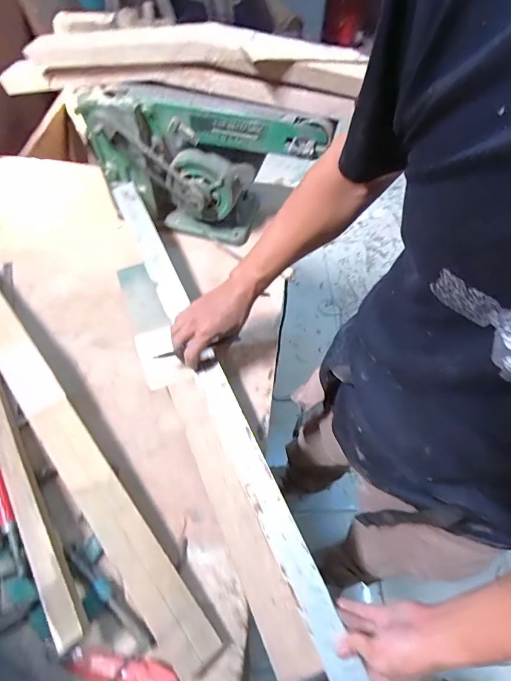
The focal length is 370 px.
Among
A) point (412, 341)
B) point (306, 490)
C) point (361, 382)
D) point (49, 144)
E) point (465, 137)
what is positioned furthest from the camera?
point (49, 144)

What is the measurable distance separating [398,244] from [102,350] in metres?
1.491

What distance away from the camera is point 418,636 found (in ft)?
1.314

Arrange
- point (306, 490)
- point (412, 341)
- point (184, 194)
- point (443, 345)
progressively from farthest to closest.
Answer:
point (306, 490), point (184, 194), point (412, 341), point (443, 345)

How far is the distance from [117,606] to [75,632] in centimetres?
7.3

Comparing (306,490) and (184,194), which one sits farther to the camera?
(306,490)

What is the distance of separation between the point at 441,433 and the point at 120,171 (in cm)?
71.7

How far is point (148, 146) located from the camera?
0.670 metres

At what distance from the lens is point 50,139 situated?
1.274m

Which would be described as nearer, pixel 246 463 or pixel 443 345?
pixel 443 345

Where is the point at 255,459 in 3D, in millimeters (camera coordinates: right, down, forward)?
(0, 175, 541)

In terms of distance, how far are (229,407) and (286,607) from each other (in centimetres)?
27.8

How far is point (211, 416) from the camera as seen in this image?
22.69 inches

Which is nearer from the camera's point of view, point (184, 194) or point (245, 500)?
point (245, 500)

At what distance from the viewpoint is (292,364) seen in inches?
57.06

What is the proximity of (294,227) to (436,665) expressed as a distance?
509 millimetres

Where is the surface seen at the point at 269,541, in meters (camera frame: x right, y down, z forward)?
(0.019, 0.273, 0.500)

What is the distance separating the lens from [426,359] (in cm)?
31.9

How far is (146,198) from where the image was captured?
2.565 feet

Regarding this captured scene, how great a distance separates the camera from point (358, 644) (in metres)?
0.441

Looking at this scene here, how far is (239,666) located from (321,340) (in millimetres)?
1165

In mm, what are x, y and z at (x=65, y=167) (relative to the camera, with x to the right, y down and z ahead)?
(-454, -412, 892)

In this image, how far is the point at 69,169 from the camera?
2.929 feet
